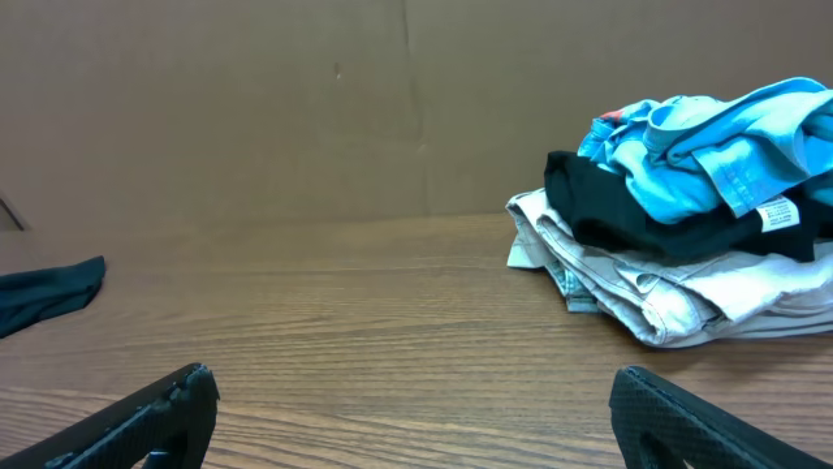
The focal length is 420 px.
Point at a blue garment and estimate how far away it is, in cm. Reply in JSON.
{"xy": [704, 151], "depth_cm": 29.9}
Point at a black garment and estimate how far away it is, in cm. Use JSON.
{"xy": [44, 293], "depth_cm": 53.8}
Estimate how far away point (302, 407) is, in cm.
33.7
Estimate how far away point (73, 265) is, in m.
0.658
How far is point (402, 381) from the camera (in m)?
0.347
